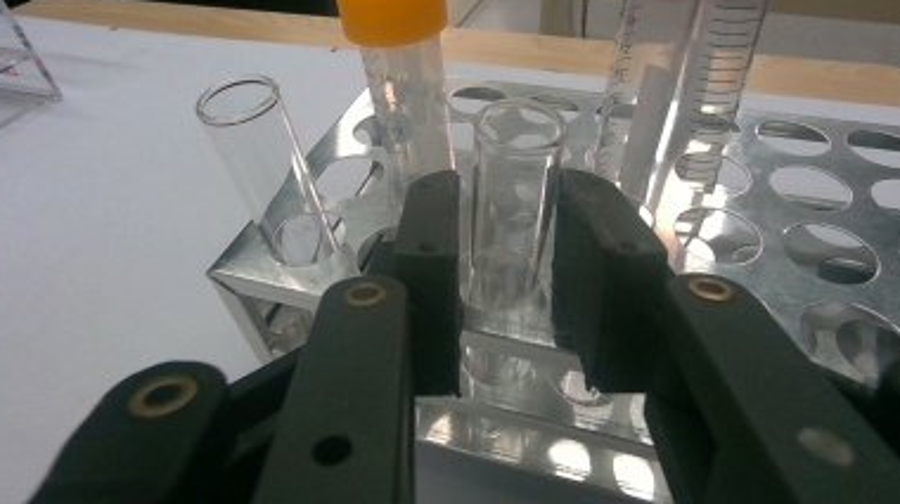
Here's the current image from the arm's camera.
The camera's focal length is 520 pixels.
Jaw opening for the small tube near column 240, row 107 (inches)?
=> 0.6 in.
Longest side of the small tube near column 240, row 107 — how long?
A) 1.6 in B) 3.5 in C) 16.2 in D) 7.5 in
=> A) 1.6 in
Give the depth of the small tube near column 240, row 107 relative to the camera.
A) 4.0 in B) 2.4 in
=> A) 4.0 in
